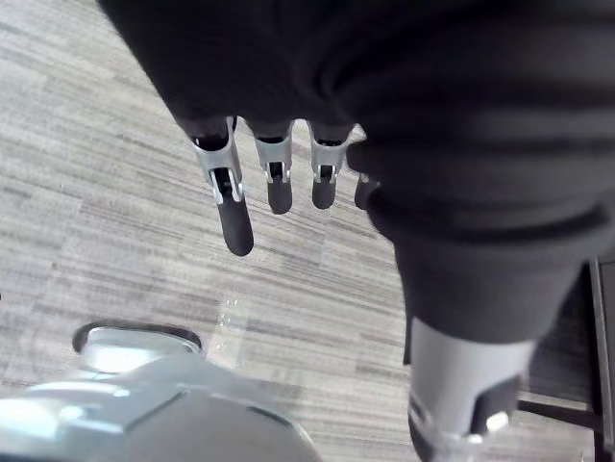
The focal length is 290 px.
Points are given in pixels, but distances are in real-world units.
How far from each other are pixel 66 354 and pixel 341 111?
0.560 meters

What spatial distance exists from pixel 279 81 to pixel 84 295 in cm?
53.4

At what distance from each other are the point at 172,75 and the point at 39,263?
53.1 centimetres

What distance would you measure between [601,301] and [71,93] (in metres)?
1.131

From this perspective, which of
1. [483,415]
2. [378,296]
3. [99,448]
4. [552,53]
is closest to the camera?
[552,53]

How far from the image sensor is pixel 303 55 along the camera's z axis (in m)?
0.063

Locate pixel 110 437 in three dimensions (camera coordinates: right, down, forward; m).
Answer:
(-0.100, 0.095, 0.143)

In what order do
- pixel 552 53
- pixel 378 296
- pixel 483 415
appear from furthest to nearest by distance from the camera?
pixel 378 296, pixel 483 415, pixel 552 53

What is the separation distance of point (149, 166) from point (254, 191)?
7.38 inches

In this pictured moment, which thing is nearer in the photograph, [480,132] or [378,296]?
[480,132]

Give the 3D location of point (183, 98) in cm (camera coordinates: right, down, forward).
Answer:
(-3.9, -4.2, 8.6)

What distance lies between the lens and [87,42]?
511mm

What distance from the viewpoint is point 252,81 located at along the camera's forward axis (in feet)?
0.248

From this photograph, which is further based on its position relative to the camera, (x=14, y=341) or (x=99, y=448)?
(x=14, y=341)

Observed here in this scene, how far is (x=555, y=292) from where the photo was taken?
0.056 metres

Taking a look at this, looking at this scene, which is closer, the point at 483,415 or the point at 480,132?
the point at 480,132

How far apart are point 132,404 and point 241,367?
13.72 inches

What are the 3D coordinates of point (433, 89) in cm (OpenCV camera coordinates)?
(2.0, -2.6, 5.0)

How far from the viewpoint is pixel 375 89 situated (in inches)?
2.23

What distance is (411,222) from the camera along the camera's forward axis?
2.56 inches

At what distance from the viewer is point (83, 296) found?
1.498ft

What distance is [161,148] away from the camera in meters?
0.533

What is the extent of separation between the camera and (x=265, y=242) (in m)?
0.576
